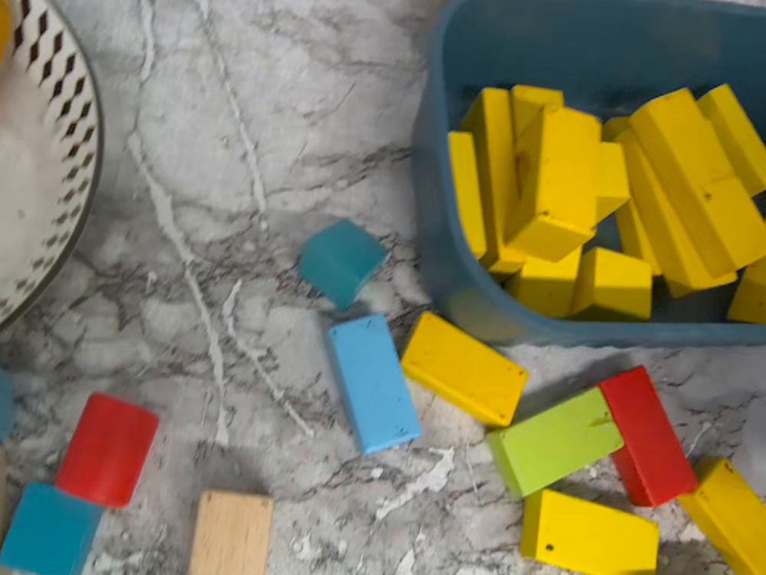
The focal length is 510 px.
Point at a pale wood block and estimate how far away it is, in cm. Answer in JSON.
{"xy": [232, 534], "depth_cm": 19.4}
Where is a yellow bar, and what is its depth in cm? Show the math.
Position in the image: (731, 237)
Endpoints: (655, 99), (746, 265)
Size in the image = sqrt((746 - 655)**2 + (265 - 99)**2) = 189 px
Real size ~ 8.7 cm
Depth = focal length * real size / size in the image = 510 * 8.7 / 189 = 23.5 cm
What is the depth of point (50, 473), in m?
0.215
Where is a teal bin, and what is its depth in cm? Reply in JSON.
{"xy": [614, 46], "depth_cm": 27.2}
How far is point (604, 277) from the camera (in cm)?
24.4
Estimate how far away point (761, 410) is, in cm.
27.7
